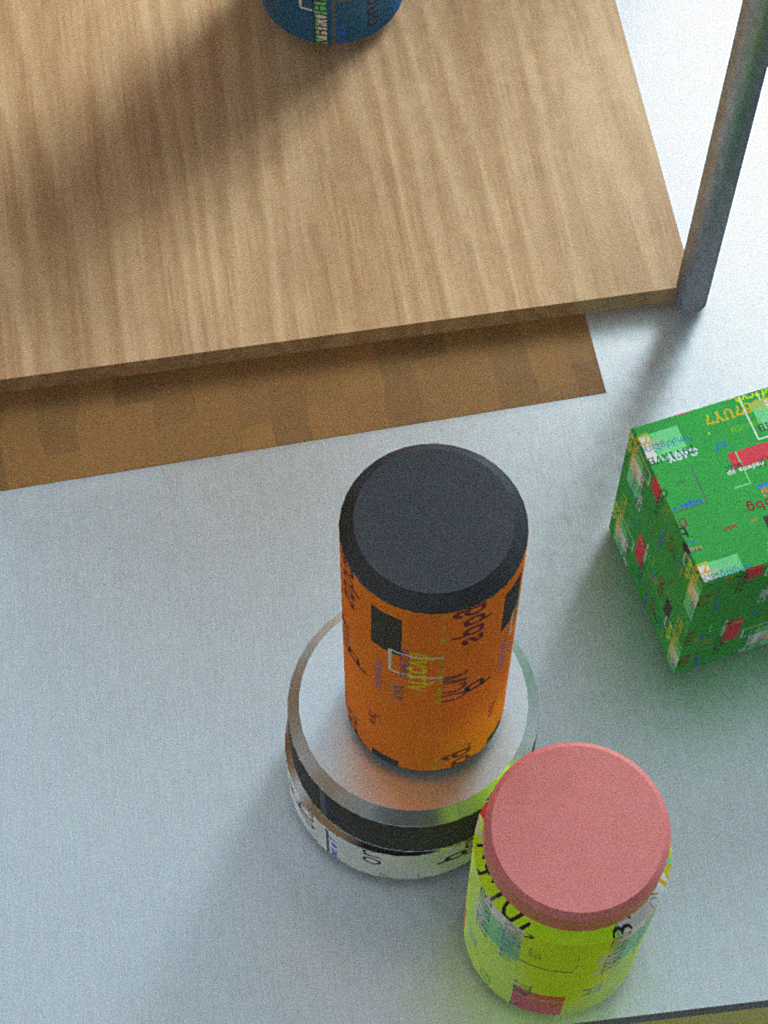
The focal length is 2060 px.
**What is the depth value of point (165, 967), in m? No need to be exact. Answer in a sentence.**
In camera coordinates, point (165, 967) has a depth of 0.72 meters.

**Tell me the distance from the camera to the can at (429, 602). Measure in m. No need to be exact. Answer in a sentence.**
Seen from the camera, the can at (429, 602) lies at a depth of 0.56 meters.

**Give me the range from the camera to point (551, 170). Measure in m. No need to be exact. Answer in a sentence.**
Measured from the camera, point (551, 170) is 0.86 meters away.

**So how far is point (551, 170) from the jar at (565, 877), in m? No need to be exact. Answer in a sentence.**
The direct distance between point (551, 170) and the jar at (565, 877) works out to 0.35 meters.

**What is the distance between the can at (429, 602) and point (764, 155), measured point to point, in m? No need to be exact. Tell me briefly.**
Straight-line distance, the can at (429, 602) to point (764, 155): 0.39 meters.

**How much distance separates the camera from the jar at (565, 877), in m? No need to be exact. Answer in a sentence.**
The jar at (565, 877) has a depth from the camera of 0.62 meters.

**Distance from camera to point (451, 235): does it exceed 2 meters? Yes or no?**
No

